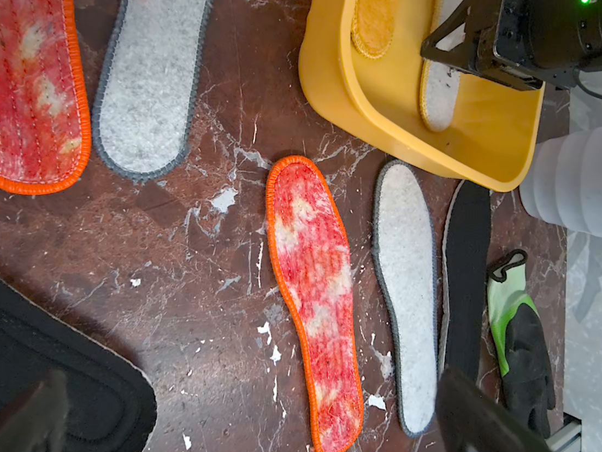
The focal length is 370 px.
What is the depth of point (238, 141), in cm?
26.7
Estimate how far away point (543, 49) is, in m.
0.257
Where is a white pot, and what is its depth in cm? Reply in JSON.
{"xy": [580, 187], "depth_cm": 40.2}
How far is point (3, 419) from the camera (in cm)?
7.7
